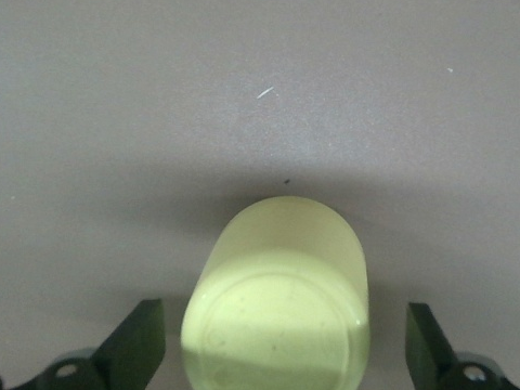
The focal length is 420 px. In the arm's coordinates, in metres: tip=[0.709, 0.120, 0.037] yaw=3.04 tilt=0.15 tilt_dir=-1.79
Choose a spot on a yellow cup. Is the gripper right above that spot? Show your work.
Yellow cup: at (276, 324)
Spot straight below the gripper: (289, 313)
Error right in the picture ≈ -0.002 m
Error up in the picture ≈ 0.011 m (as if seen from straight overhead; perspective puts the point's pixel below the landing spot)
Picture right, in the arm's axes = (cos(yaw), sin(yaw)) = (cos(3.04), sin(3.04)) = (-0.995, 0.101)
Picture up, in the arm's axes = (-sin(yaw), cos(yaw)) = (-0.101, -0.995)
Move = error right × picture right + error up × picture up = -0.002 × (-0.995, 0.101) + 0.011 × (-0.101, -0.995) = (0.001, -0.011) m
New position = tip + move = (0.709, 0.120) + (0.001, -0.011) = (0.710, 0.109) m
Length of the move = √(0.001² + (-0.011)²) = 0.011 m
Lined up (within 0.02 m)? 0.011 < 0.02, so yes
